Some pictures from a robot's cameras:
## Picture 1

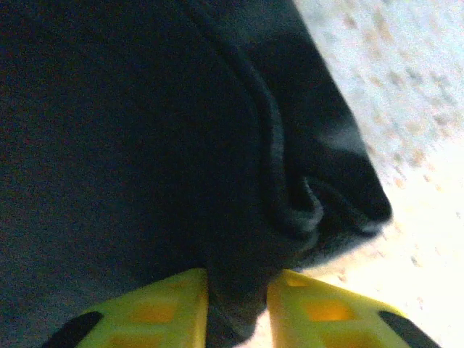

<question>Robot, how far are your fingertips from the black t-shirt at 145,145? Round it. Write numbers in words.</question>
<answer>five centimetres</answer>
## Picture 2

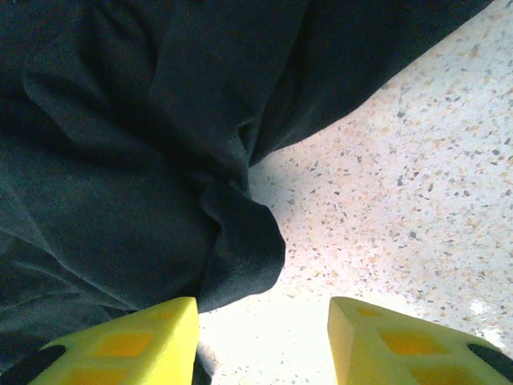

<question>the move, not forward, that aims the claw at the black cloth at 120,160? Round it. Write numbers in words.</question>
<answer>left seven centimetres; up two centimetres</answer>
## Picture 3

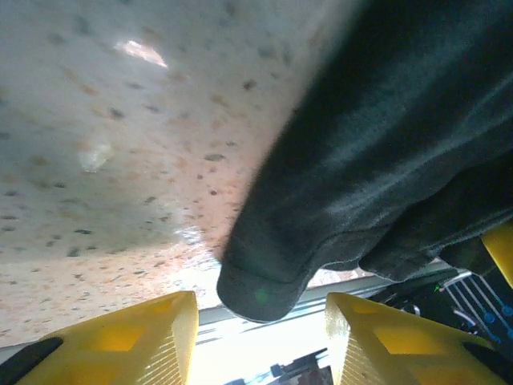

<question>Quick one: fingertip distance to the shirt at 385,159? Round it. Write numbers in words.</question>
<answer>five centimetres</answer>
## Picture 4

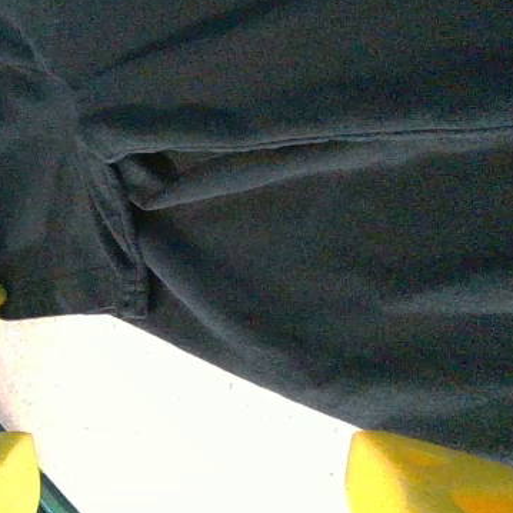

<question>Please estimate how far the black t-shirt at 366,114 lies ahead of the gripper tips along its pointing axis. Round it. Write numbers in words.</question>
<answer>eleven centimetres</answer>
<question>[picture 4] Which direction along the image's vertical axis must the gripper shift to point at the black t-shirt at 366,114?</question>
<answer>up</answer>
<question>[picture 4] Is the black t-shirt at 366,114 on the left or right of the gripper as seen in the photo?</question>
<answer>right</answer>
